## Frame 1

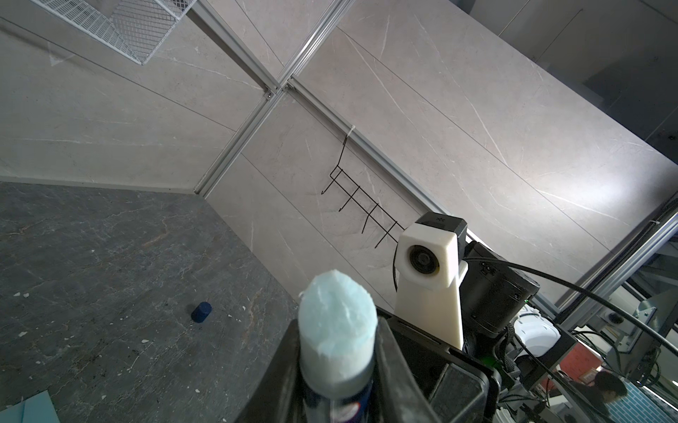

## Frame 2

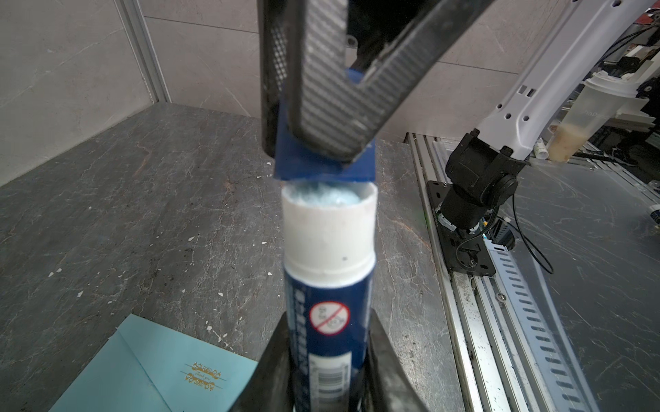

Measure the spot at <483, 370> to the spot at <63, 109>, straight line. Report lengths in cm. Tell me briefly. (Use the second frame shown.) About 81.9 cm apart.
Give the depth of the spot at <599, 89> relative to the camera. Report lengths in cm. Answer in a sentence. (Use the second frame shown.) The camera is 51.1 cm from the spot at <599, 89>.
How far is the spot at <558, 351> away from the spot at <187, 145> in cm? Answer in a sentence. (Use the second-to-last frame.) I get 90.5 cm.
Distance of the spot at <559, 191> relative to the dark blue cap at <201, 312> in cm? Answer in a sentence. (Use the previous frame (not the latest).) I'd say 89.0 cm.
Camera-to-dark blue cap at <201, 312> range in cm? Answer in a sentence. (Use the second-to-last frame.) Its depth is about 43.3 cm.
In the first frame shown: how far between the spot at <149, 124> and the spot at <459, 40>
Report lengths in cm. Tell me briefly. About 84.7 cm, straight-line.
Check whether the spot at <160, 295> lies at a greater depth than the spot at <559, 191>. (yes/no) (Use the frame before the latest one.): no
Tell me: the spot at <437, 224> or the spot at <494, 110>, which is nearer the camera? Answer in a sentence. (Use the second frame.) That's the spot at <494, 110>.
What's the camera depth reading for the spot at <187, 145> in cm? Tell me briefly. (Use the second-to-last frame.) About 66.8 cm from the camera.
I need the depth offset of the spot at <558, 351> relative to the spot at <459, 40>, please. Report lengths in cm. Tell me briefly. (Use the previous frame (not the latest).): About -32.0 cm.
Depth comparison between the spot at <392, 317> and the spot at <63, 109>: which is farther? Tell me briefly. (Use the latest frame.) Looks like the spot at <63, 109>.
